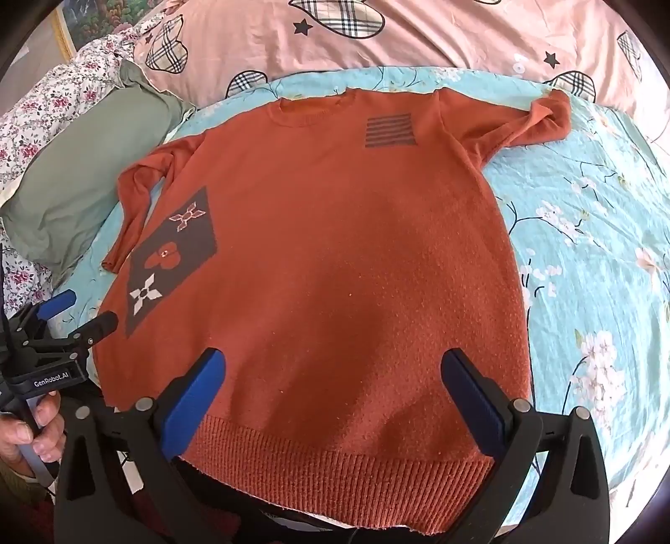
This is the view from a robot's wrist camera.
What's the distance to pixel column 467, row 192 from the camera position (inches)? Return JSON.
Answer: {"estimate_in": 8.8}
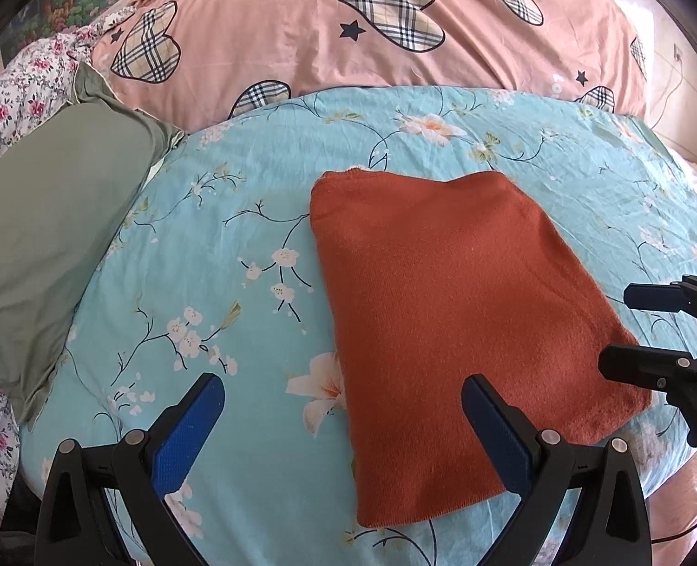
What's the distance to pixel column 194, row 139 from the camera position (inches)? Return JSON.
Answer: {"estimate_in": 18.4}
